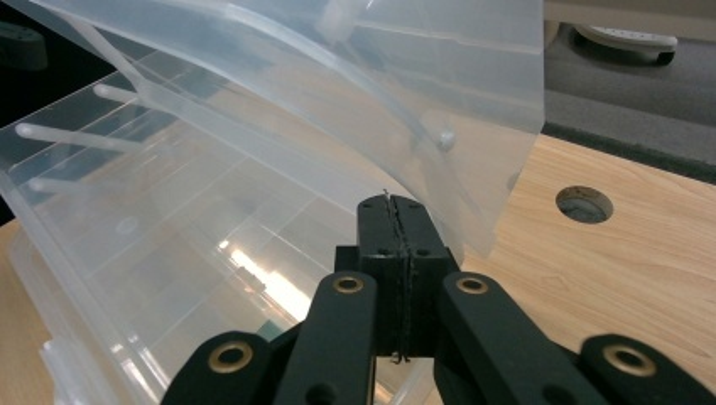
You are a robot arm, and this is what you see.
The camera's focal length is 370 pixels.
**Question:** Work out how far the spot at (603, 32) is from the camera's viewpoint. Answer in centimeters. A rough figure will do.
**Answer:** approximately 151 cm

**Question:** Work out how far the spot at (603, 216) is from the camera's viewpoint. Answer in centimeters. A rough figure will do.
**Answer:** approximately 34 cm

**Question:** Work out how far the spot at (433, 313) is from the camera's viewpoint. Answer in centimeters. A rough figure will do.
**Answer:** approximately 9 cm

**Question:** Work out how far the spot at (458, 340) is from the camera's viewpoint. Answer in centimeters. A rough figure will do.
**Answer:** approximately 7 cm

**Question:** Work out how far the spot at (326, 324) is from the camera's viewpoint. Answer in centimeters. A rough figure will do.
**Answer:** approximately 6 cm

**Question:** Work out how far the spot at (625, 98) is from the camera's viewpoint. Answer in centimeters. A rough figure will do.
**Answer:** approximately 138 cm

